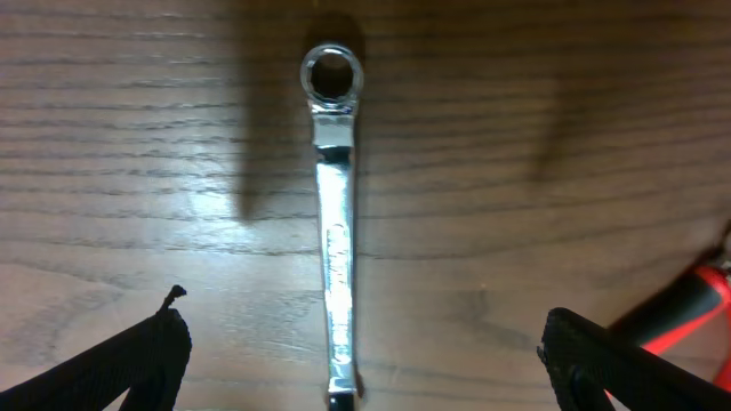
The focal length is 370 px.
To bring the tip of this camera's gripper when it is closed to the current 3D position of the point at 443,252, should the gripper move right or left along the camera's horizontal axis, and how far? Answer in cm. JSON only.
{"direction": "right", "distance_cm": 2.9}

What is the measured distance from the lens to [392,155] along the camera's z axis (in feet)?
0.364

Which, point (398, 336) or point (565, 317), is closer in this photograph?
point (565, 317)

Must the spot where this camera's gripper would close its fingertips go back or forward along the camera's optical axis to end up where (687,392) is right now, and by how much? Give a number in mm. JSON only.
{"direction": "back", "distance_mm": 36}

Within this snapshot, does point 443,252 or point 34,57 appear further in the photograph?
point 443,252

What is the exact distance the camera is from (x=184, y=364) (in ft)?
0.311

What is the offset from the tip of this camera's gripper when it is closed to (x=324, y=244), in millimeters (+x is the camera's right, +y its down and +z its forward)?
(-11, -22, 18)

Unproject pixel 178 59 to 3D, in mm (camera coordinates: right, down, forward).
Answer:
(-48, -38, 96)

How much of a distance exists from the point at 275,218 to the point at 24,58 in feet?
0.250

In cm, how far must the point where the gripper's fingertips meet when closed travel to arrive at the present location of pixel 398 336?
5.9

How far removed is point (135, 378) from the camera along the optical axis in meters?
0.074

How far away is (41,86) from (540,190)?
0.147 meters

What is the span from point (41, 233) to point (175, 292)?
0.148ft

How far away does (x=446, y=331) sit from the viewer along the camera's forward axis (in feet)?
0.487

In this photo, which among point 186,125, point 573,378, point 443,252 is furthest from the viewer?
point 443,252

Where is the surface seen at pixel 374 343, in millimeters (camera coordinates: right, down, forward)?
(5, 56, 150)

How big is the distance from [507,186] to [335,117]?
60 mm

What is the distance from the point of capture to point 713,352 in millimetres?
162

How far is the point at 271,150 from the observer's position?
0.109 m

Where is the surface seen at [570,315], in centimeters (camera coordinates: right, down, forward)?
(5.1, 2.7, 8.9)

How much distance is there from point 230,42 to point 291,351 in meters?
0.116

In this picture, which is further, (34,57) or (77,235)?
(77,235)

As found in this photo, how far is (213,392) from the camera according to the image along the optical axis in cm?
16.1

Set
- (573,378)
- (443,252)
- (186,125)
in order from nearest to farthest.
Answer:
(573,378) < (186,125) < (443,252)

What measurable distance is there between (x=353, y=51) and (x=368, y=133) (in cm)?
2.2

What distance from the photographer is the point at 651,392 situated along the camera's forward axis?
6.2 cm

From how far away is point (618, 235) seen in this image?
0.129 m
